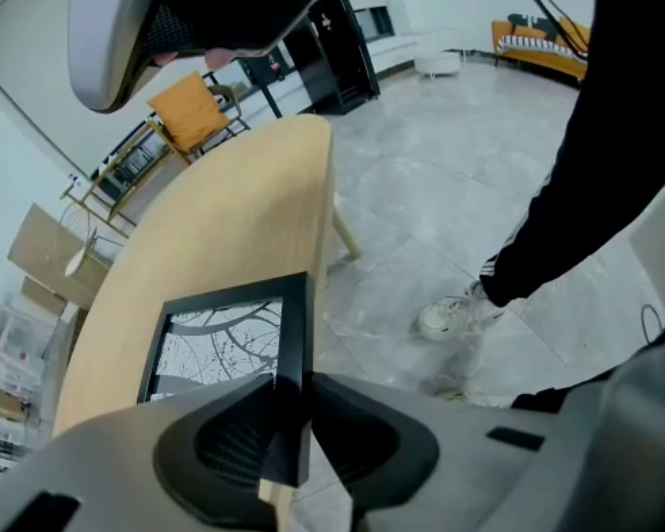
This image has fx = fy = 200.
What's the front-to-back distance from the point at 356,349 to the point at 430,167, relative to the camera, in centimetres? Format: JSON
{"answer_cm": 30.4}

Is it the case that the point at 417,355 is closer to the camera than the point at 159,169? Format: JSON
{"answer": true}

Order the point at 463,221 and the point at 141,236 by distance to the camera: which is closest? Format: JSON
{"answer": "point at 141,236"}

